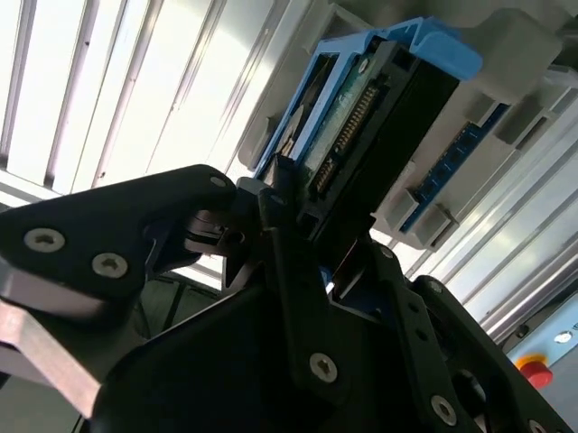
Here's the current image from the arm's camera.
Question: Which lies at the greater depth: the surface at x=108, y=274 or the surface at x=433, y=214? Use a full sentence.
Answer: Of the pair the surface at x=108, y=274 and the surface at x=433, y=214, the one farther out is the surface at x=433, y=214.

Question: Depth check: which is nearer the camera, the surface at x=434, y=36 or the surface at x=110, y=58? Use a full sentence.
Answer: From the camera's viewpoint, the closer of the surface at x=434, y=36 and the surface at x=110, y=58 is the surface at x=434, y=36.

Question: If you measured straight from the surface at x=108, y=274 to the surface at x=434, y=36 with a ruler, what would you get? Use a full sentence.
Answer: The segment joining the surface at x=108, y=274 and the surface at x=434, y=36 has a length of 96 mm.

Question: Is the separation between the surface at x=381, y=161 and the camera under 60 mm?
Answer: nope

Question: Tell me the distance from the viewpoint to the surface at x=450, y=203. Tell me briefly.
Answer: The depth of the surface at x=450, y=203 is 334 mm.

Question: Estimate the distance from the camera to the surface at x=528, y=24. Tell me briefly.
Answer: The depth at the surface at x=528, y=24 is 138 mm.

